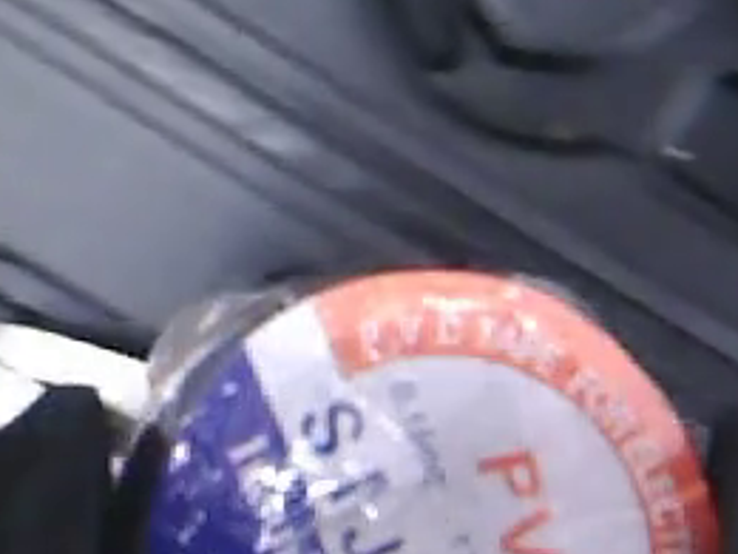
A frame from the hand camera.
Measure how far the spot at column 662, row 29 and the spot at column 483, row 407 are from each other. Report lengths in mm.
Estimated: 93 mm.
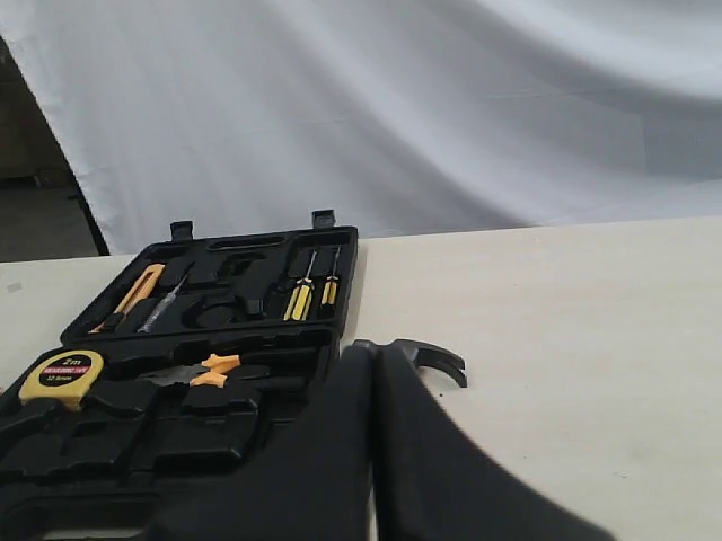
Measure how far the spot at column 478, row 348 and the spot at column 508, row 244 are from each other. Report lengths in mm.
Estimated: 207 mm.
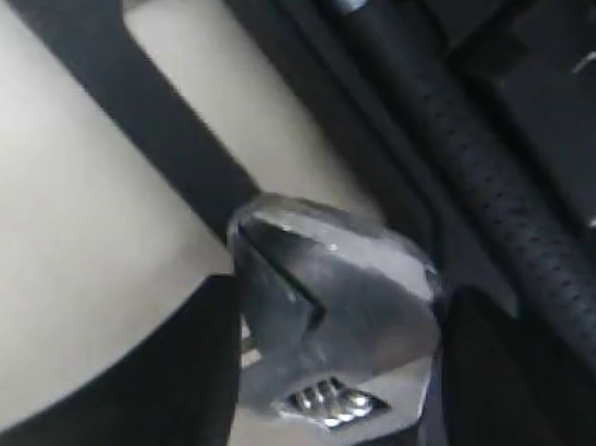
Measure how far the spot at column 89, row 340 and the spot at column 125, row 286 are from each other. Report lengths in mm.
Estimated: 15 mm.
